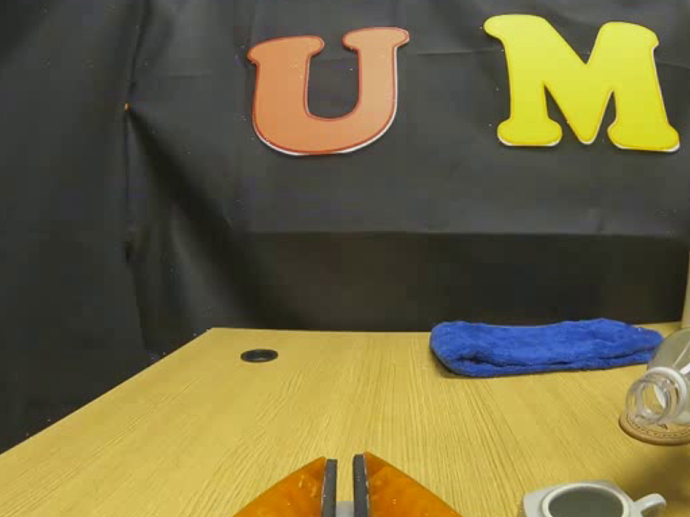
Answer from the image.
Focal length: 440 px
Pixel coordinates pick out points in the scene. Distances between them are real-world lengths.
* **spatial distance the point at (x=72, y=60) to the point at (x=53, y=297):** 21.3 in
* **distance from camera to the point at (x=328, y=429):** 14.7 in
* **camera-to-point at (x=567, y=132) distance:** 25.0 in
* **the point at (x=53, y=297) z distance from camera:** 26.0 in
